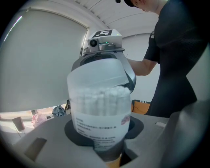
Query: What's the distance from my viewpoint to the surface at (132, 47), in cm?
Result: 132.5 cm.
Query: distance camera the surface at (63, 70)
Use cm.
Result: 73.3 cm.
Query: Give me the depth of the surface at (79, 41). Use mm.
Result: 875 mm.
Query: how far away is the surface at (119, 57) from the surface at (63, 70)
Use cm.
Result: 103.7 cm.
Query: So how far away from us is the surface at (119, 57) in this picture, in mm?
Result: 80 mm.
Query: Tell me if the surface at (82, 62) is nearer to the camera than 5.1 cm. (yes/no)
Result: No.
